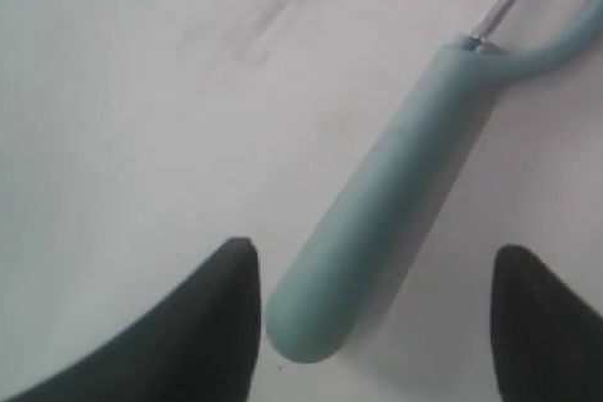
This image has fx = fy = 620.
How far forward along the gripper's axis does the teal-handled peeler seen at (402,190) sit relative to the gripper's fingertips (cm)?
roughly 4.8 centimeters
